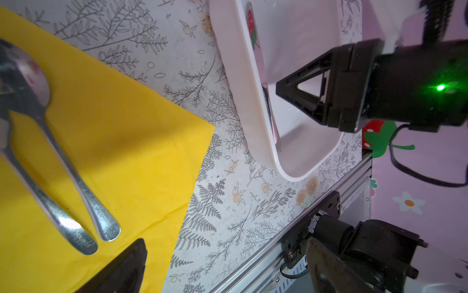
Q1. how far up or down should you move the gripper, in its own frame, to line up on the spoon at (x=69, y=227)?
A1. Down by 2.9 centimetres.

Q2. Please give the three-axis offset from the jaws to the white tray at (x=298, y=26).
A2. Right by 11.4 centimetres, up by 13.9 centimetres, forward by 24.5 centimetres.

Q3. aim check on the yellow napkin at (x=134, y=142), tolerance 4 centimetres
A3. Nope.

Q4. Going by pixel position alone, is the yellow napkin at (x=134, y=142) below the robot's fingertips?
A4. Nope.

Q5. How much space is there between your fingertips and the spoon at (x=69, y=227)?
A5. 14.5 centimetres.

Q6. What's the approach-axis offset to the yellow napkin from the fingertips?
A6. 8.9 centimetres.

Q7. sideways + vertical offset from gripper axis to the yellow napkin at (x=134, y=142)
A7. Left by 9.0 centimetres, up by 2.4 centimetres.

